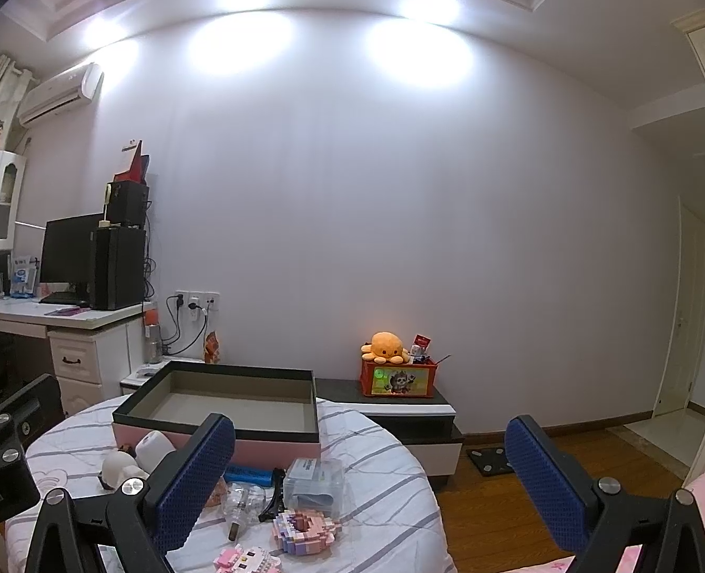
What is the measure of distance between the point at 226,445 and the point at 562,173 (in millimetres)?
2155

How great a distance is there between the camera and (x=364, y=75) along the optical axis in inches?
58.68

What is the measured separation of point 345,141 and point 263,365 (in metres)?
1.177

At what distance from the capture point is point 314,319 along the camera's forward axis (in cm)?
154.8

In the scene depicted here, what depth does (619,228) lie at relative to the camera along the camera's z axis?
1669 mm

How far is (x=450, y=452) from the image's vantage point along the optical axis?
4.040 feet

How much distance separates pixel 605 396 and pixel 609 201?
4.642 ft

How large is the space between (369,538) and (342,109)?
5.598 feet

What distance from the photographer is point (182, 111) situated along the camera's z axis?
141.7 centimetres

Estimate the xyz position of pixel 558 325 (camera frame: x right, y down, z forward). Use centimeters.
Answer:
(123.9, 20.4, 166.7)

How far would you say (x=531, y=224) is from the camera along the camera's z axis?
5.286 feet

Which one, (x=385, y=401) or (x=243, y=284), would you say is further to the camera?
(x=243, y=284)

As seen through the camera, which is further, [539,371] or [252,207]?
[539,371]

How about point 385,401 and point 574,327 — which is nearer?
point 385,401

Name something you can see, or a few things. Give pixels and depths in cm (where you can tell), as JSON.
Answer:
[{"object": "clear case", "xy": [315, 479]}, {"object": "low cabinet", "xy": [400, 413], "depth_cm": 122.1}]

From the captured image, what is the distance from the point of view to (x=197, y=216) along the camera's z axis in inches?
57.63

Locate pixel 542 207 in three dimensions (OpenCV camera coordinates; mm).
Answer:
(1086, -488, 1611)

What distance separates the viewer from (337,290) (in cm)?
155.0
